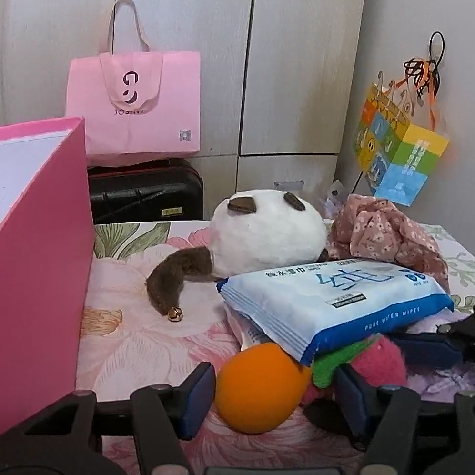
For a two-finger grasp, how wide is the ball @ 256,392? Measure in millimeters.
37 mm
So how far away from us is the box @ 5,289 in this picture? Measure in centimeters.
9.0 cm
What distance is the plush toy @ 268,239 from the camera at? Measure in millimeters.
224 mm
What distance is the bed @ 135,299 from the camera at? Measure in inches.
9.0 in
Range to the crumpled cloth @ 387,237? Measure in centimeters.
22.1 cm
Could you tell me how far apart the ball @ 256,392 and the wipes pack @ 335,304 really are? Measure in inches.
2.1 in
